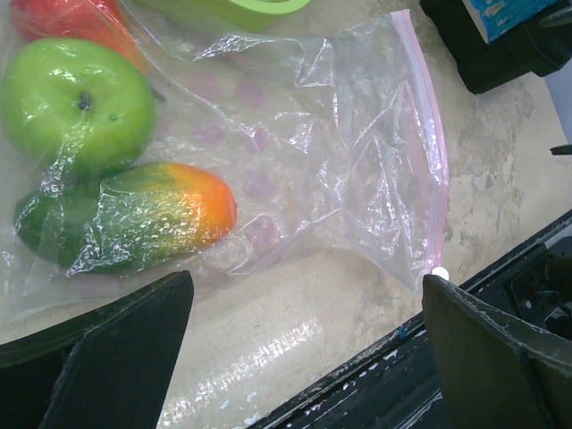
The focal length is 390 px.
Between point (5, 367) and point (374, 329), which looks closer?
point (5, 367)

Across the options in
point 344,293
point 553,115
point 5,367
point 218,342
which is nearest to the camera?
point 5,367

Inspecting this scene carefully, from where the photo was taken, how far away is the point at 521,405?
7.0cm

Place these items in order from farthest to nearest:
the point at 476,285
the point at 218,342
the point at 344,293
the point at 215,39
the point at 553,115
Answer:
the point at 553,115
the point at 476,285
the point at 344,293
the point at 215,39
the point at 218,342

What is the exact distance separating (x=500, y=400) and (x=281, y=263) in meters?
0.25

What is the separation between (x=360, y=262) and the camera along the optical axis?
362 mm

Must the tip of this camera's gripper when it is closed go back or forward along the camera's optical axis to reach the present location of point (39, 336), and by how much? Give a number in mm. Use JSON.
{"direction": "back", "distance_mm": 59}

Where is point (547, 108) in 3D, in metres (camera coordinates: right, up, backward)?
(0.449, 0.182, -0.616)

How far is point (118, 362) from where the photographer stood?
3.87 inches

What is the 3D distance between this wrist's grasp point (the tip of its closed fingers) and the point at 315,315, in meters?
0.19

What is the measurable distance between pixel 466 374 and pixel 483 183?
445 millimetres

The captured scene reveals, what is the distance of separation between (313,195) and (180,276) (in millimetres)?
221

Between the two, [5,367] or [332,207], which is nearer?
[5,367]

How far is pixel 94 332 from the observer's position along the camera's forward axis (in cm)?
9.0

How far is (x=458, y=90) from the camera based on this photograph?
49.5cm

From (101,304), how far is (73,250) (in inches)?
2.14

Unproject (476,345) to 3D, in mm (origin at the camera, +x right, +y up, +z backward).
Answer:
(47, -32, -90)

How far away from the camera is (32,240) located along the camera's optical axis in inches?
8.37

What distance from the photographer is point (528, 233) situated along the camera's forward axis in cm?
51.2

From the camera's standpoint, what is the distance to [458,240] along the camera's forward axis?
1.429ft

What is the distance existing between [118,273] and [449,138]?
0.40 meters

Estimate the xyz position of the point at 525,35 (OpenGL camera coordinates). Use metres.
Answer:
(0.264, 0.198, -0.397)

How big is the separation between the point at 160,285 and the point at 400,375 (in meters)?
0.30

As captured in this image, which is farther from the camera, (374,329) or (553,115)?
(553,115)

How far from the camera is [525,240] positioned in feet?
1.65

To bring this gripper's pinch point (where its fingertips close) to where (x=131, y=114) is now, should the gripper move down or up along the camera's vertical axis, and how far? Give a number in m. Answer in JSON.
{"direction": "up", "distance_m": 0.081}

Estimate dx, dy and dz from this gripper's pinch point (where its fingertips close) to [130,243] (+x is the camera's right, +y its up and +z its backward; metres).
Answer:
(-0.092, 0.009, -0.072)
